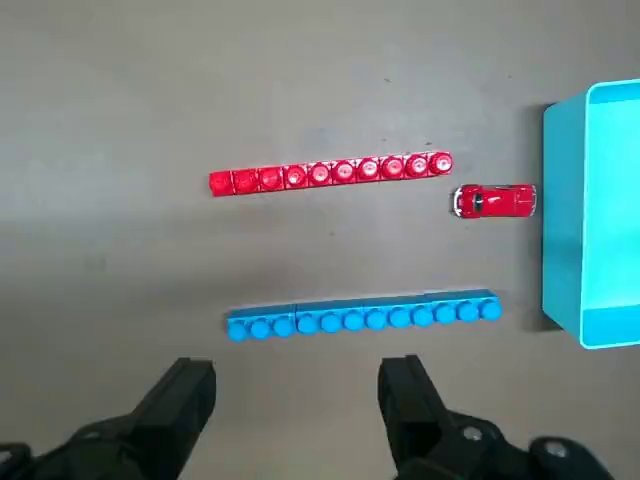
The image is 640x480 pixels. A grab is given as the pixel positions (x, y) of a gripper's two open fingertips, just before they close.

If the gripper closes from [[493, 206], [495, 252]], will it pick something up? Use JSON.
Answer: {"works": false, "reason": "finger_hits_object"}

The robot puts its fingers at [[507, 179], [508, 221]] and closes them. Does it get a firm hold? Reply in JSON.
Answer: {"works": true}

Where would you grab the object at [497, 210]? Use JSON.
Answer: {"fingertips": [[492, 178], [492, 222]]}

